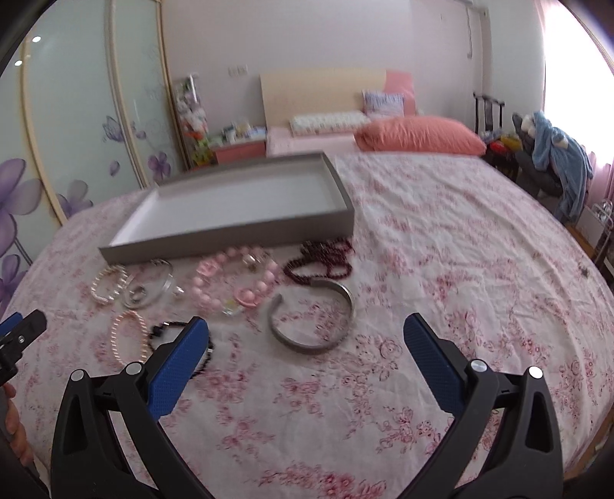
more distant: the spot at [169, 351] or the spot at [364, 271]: spot at [364, 271]
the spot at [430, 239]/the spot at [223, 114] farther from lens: spot at [223, 114]
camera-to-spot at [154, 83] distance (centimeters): 132.5
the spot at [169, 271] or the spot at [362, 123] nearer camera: spot at [169, 271]
